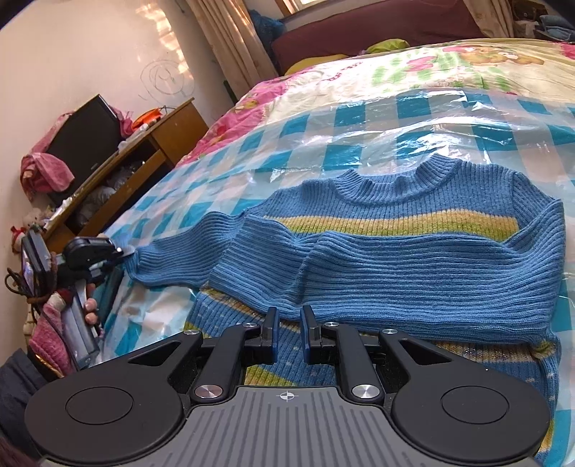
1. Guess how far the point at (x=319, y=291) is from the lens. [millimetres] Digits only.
220
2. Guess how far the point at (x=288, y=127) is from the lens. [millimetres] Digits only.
483
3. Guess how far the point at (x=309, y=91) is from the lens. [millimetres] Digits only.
691
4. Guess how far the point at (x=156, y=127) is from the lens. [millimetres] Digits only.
1199
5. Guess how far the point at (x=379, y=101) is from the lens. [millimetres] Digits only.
394
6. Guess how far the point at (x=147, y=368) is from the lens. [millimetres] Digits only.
60
